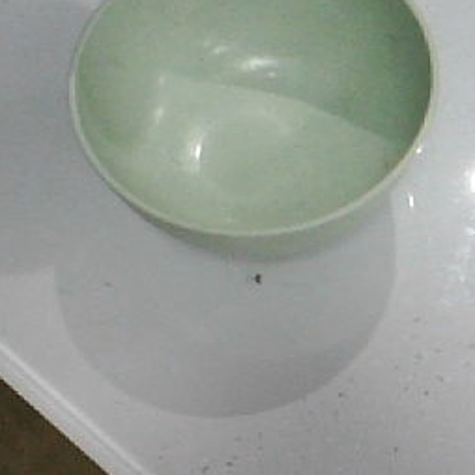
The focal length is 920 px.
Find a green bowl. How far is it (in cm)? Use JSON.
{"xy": [253, 75], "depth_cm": 40.1}
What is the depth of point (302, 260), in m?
0.368
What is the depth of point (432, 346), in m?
0.352
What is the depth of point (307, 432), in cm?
33.9
